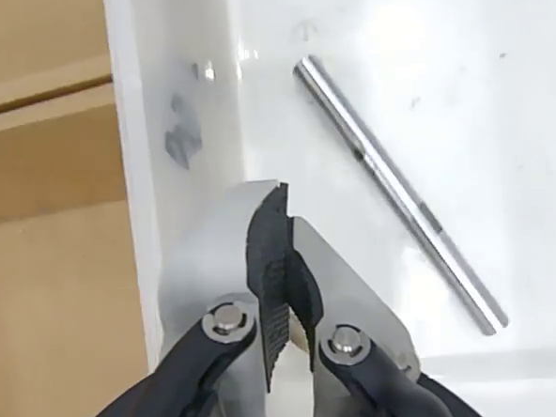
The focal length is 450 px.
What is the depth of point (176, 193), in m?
0.154
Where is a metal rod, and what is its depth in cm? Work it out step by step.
Pixel: (399, 193)
Opposite edges: (303, 59), (499, 330)
Size in the image = sqrt((499 - 303)**2 + (330 - 59)**2) = 334 px
Actual size ~ 15.7 cm
Distance from the camera = focal length * actual size / size in the image = 450 * 15.7 / 334 = 21.2 cm
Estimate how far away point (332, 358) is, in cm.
8.6
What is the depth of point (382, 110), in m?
0.212
